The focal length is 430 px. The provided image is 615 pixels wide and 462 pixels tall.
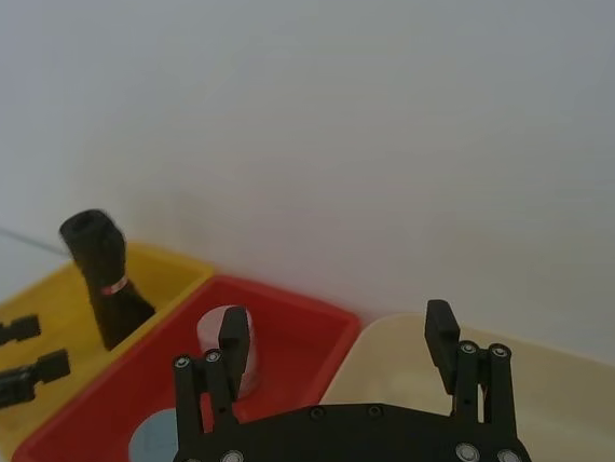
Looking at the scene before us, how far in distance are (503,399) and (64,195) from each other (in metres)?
0.618

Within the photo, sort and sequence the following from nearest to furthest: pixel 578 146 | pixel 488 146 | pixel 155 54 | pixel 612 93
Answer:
pixel 612 93
pixel 578 146
pixel 488 146
pixel 155 54

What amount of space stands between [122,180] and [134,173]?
0.028 m

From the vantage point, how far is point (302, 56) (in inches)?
13.24

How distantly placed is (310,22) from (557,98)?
184 mm

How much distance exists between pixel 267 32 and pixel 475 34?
162 millimetres

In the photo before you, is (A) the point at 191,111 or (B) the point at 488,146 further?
(A) the point at 191,111

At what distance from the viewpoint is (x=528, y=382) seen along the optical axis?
0.368 m

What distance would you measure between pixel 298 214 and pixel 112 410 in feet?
0.786

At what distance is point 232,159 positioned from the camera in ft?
1.381

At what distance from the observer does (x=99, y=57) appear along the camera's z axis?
438 millimetres

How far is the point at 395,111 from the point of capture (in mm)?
323

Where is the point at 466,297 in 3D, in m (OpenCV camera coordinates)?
(0.141, 0.059, 0.371)

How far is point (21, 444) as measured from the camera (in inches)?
12.37

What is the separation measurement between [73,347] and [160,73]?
12.54 inches

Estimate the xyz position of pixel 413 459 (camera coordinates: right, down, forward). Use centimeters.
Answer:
(2.5, 5.3, 9.8)

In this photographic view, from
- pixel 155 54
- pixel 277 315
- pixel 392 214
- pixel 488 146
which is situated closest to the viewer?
pixel 488 146

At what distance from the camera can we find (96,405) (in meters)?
0.356

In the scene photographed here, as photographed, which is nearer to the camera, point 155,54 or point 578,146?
point 578,146

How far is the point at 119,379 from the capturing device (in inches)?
14.69

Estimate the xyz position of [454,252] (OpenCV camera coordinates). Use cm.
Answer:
(12.5, 1.8, 35.6)

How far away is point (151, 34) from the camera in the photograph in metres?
0.394
